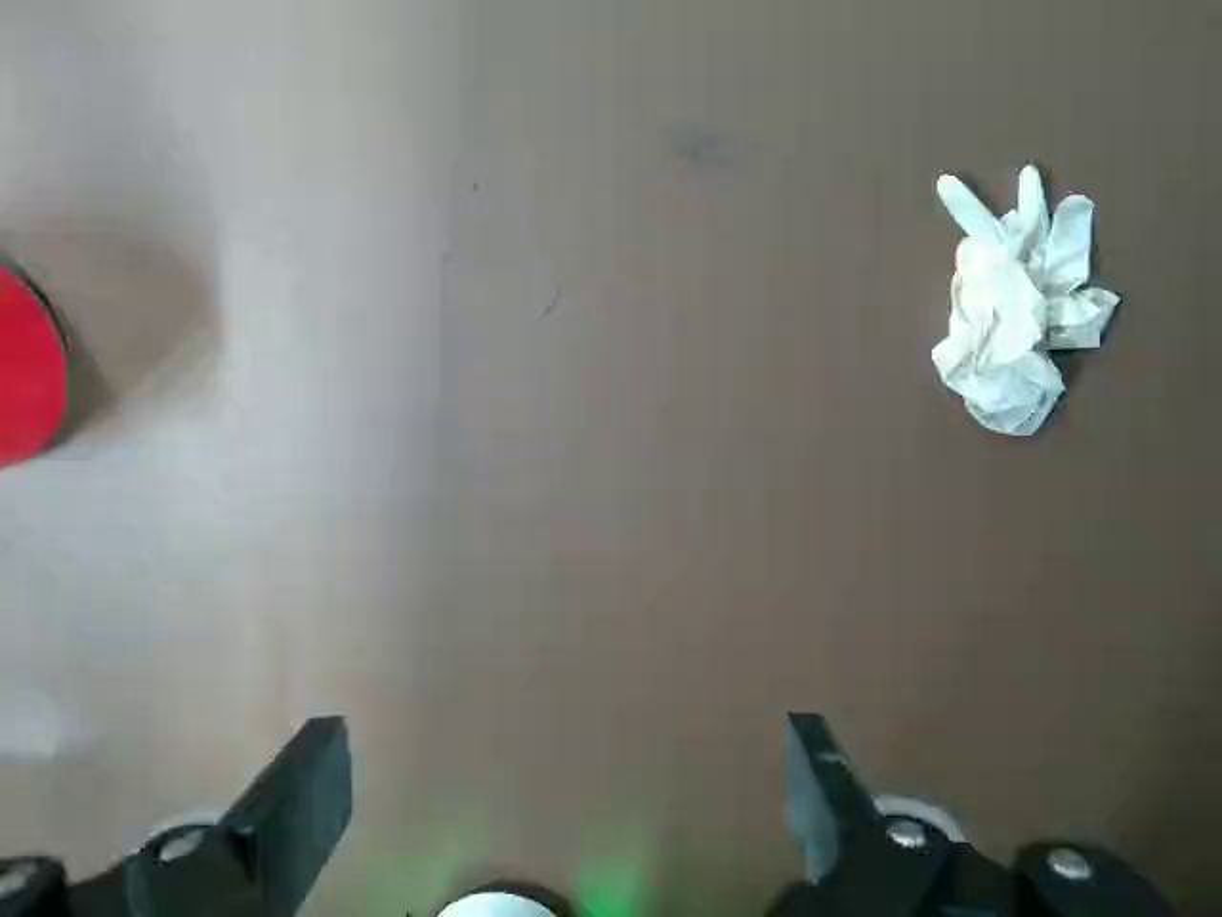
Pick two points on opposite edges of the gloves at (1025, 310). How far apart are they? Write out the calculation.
Real size: about 19.0 cm
Edge pixels: (1023, 434), (1029, 165)
Size in the image = sqrt((1029 - 1023)^2 + (434 - 165)^2) = 269 px
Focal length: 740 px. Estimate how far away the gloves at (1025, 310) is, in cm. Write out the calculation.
Depth = focal length * real size / size in the image = 740 * 19.0 / 269 = 52.3 cm
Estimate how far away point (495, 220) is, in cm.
53.9
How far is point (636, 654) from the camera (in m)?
0.63
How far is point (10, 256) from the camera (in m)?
0.57
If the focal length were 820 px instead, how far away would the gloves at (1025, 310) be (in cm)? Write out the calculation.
Depth = focal length * real size / size in the image = 820 * 19.0 / 269 = 57.9 cm
